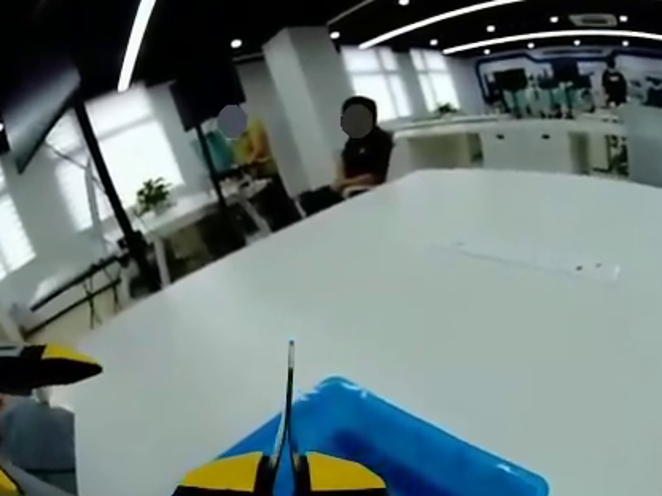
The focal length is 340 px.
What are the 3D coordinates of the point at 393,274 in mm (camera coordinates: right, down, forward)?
(90, 36, 472)

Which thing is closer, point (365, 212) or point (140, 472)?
point (140, 472)

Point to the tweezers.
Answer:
(288,406)

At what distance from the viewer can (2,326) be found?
2192 millimetres

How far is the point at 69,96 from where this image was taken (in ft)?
1.62

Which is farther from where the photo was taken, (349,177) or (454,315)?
(349,177)

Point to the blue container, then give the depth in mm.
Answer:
(468, 480), 141 mm

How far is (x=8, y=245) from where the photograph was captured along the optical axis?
257.6cm

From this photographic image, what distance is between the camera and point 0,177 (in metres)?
2.45

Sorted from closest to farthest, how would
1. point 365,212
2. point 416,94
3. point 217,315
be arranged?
point 217,315, point 365,212, point 416,94

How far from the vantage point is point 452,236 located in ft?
1.81

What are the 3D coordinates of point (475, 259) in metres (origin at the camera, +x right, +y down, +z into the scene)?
(0.207, 0.012, 0.453)

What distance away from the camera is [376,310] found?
1.298 feet

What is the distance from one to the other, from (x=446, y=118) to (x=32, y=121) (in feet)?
16.87

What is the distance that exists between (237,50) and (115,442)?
4.88 meters

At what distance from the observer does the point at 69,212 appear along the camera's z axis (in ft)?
10.04

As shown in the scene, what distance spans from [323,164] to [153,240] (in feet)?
8.58

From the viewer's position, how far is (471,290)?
38.4 cm

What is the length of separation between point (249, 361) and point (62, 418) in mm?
717
